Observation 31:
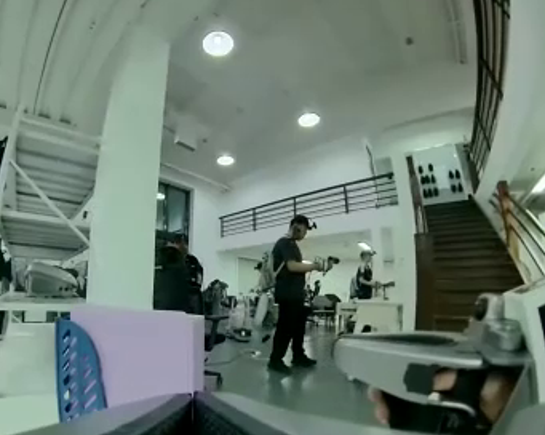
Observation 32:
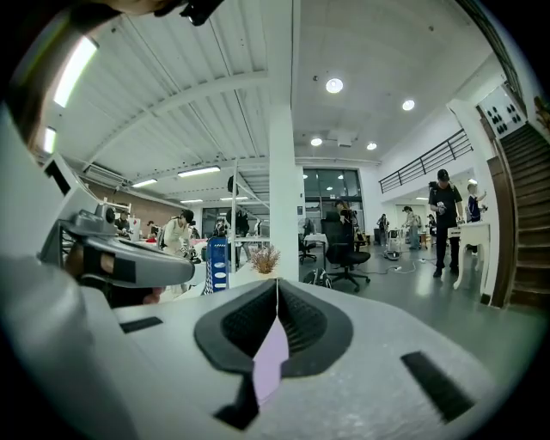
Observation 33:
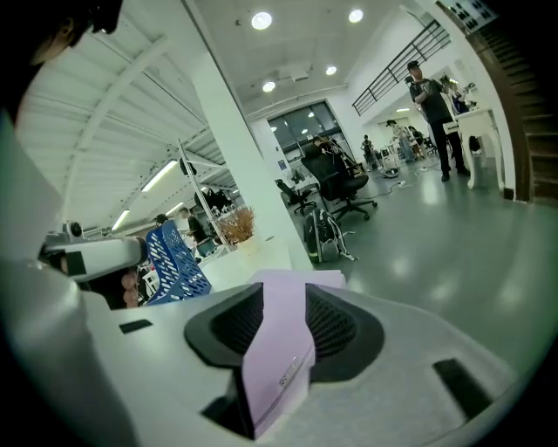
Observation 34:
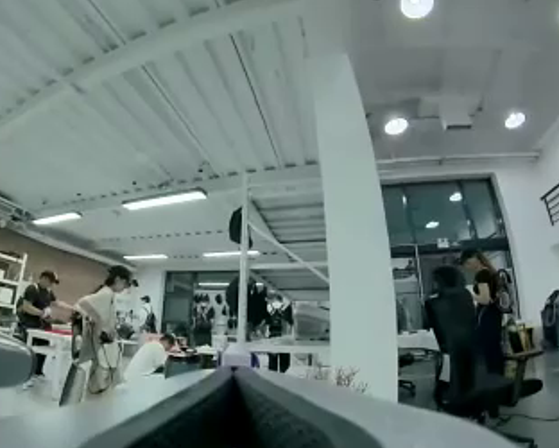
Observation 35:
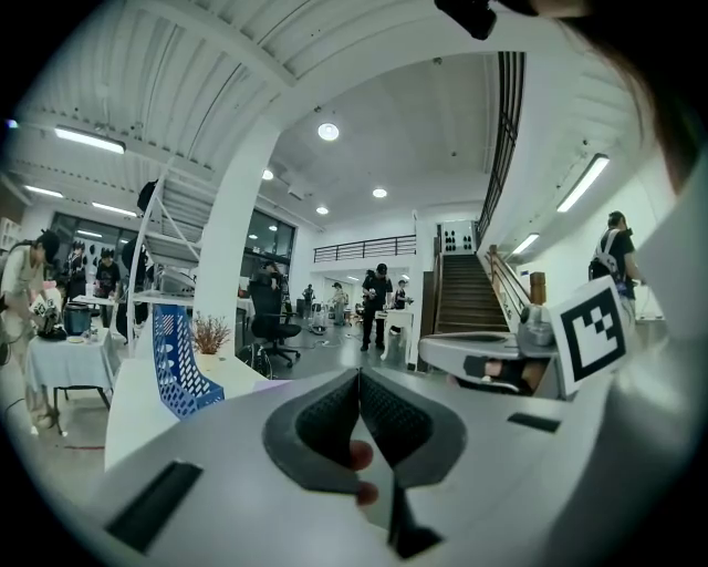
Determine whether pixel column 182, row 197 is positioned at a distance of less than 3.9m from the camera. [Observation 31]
No.
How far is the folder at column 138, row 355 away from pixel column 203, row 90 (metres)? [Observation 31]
6.56m.
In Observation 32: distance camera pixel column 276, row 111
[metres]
1.33m.
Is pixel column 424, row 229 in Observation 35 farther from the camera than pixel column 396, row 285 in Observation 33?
Yes.
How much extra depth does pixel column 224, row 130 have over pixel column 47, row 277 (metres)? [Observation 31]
6.05m.
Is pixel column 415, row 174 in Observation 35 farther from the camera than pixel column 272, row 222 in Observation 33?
Yes.
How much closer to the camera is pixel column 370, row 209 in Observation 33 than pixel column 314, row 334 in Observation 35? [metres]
2.16m.
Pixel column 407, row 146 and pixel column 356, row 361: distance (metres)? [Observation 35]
6.00m.
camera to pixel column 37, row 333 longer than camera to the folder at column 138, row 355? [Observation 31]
Yes.
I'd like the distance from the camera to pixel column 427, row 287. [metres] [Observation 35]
2.09m.
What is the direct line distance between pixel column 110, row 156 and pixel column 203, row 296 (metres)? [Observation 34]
3.93m.
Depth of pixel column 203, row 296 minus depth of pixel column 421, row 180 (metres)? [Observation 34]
-0.96m.
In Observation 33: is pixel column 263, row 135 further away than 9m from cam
No.
